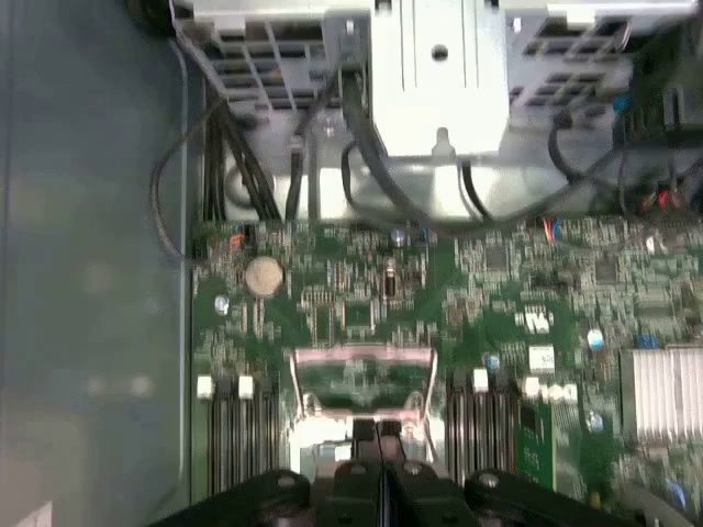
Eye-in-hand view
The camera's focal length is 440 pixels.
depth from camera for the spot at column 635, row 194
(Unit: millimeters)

Looks like 235 millimeters.

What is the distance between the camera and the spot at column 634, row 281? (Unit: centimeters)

That's 23 centimeters.

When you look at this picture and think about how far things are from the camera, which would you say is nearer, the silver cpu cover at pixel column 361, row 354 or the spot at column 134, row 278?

The spot at column 134, row 278 sits closer.

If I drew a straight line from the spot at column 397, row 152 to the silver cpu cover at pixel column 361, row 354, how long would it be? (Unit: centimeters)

Roughly 11 centimeters.

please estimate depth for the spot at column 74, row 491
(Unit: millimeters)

Close to 137 millimeters.

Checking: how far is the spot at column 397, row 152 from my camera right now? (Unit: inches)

I'd say 6 inches.

